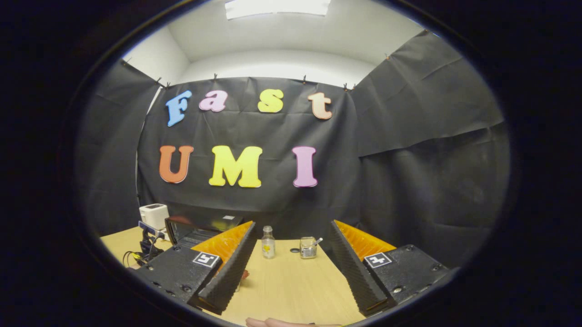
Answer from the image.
### does the camera sit more than 2200 mm from point (286, 111)
no

### From the camera's point of view, is point (352, 133) more than 2100 mm away?
no

### Distance of point (337, 151) from the lens? A rough figure will do.
approximately 1000 mm

### how far away is point (337, 151) from point (361, 159)
A rough figure will do.
approximately 191 mm

### I want to know how far point (284, 233) is from the camera. A rough figure will do.
approximately 868 mm

### Along the viewing direction, how far away is point (228, 152)? A rough figure will do.
approximately 921 mm

